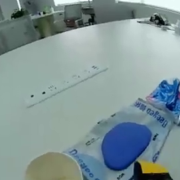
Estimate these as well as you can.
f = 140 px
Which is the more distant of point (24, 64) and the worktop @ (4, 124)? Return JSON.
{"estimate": "point (24, 64)"}
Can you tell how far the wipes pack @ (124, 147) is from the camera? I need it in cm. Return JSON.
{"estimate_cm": 22.3}
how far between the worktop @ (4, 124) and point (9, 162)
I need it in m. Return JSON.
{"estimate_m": 0.110}
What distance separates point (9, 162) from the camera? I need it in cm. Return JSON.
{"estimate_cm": 20.5}
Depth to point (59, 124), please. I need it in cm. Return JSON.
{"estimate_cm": 28.5}
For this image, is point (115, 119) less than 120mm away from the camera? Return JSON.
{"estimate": false}
